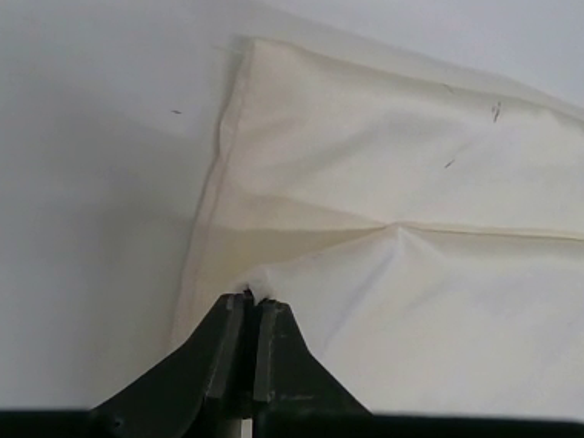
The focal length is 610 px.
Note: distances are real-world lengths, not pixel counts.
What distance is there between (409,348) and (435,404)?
30 millimetres

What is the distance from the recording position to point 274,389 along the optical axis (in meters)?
0.088

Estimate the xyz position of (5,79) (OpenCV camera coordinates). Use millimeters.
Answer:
(-74, -36, 155)

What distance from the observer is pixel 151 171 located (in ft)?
0.581

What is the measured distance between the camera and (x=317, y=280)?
20.4 centimetres

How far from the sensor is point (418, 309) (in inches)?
8.98

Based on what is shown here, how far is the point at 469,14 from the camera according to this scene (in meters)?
0.230

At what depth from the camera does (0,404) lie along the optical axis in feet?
0.540

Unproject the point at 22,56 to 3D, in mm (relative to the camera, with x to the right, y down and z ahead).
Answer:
(-70, -43, 157)

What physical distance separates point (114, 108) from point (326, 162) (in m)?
0.070

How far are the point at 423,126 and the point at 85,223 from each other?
0.397ft

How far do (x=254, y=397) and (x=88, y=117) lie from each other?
0.359ft

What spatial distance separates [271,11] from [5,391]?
137 millimetres

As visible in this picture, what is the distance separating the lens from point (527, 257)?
25.7 cm

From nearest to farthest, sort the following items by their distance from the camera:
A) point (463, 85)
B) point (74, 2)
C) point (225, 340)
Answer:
point (225, 340), point (74, 2), point (463, 85)

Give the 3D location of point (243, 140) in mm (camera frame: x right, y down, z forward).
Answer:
(-15, -24, 188)

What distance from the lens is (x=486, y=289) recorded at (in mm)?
246

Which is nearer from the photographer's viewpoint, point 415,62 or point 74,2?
point 74,2

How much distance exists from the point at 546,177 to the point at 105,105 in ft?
0.600

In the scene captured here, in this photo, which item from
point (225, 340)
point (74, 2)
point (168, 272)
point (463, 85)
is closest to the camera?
point (225, 340)

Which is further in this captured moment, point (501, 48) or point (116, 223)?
point (501, 48)

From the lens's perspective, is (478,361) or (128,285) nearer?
(128,285)

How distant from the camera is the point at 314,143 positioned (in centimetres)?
19.9
